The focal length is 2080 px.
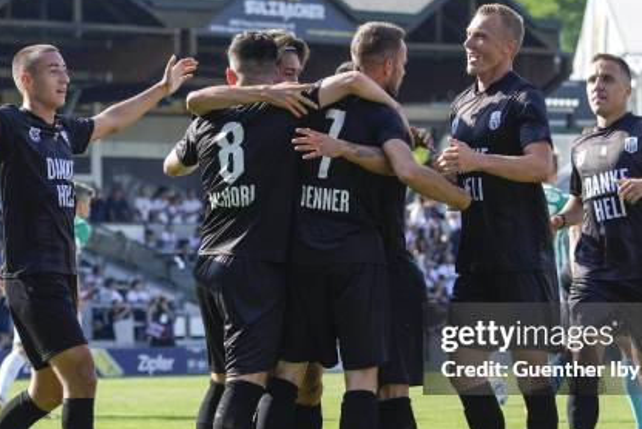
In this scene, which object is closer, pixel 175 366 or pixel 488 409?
pixel 488 409

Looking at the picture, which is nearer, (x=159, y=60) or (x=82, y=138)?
(x=82, y=138)

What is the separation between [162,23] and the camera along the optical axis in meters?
39.8

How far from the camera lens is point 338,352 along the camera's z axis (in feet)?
33.0

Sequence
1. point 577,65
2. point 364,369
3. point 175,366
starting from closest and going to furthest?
point 364,369 < point 175,366 < point 577,65

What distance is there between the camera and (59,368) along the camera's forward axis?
1037 cm

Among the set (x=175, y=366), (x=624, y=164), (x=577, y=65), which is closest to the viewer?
(x=624, y=164)

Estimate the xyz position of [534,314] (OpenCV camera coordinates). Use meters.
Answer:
(1.05, 0.49, 10.17)

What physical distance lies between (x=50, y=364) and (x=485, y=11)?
2.80 metres

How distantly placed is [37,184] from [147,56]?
3065 centimetres

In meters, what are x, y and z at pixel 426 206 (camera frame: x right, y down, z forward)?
(2.34, -0.19, 46.05)

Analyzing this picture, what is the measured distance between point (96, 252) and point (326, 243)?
3218 cm

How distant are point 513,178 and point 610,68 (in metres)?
2.16

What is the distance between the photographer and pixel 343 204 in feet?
32.1

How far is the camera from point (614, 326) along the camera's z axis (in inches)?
465

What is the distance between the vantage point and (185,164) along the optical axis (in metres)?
10.2

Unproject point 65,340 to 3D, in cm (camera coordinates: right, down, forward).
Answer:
(-127, 63, 1034)

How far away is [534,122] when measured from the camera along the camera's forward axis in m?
10.0

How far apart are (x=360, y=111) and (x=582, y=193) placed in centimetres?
269

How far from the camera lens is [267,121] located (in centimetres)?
981

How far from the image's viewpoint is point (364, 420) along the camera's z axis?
968 centimetres

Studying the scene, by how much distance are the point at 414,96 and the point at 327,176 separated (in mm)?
38934

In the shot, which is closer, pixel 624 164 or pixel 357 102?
pixel 357 102
